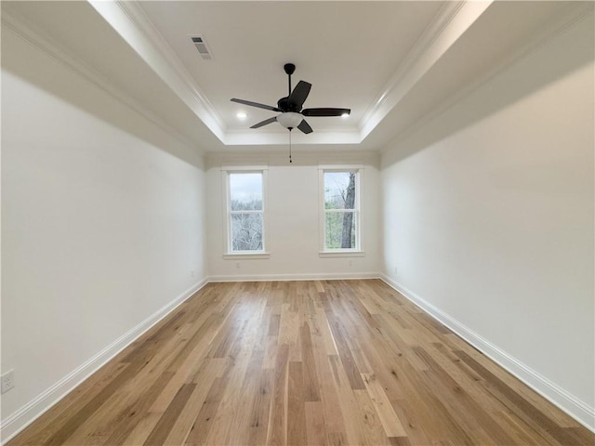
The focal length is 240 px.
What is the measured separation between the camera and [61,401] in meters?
1.70

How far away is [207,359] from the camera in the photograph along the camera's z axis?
7.23 feet

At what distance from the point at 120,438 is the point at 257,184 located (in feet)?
13.8

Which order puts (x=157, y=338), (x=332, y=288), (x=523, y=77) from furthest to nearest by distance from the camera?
(x=332, y=288) > (x=157, y=338) > (x=523, y=77)

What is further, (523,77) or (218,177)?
(218,177)

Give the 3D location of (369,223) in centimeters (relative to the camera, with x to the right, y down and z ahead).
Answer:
(152, 1, 502)

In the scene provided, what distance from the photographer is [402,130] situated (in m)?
3.74

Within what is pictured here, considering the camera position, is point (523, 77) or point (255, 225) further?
point (255, 225)

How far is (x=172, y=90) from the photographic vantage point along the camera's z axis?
8.00 feet

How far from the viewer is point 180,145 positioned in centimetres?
380

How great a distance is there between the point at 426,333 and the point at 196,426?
2.35 metres

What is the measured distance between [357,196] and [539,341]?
146 inches

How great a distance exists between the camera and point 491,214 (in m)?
2.16

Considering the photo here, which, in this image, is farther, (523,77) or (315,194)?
(315,194)

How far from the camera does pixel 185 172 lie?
155 inches

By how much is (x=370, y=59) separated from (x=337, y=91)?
26.6 inches

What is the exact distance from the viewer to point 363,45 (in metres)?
2.26

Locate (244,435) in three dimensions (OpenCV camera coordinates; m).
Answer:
(-0.31, 1.26, 1.42)

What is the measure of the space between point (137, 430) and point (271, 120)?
9.29 feet

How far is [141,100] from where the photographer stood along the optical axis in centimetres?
263

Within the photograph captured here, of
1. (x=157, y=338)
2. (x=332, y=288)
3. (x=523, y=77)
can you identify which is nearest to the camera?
(x=523, y=77)

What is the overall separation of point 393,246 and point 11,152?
15.2 ft

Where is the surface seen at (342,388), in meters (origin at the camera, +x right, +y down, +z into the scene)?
(0.34, 1.24, 1.78)
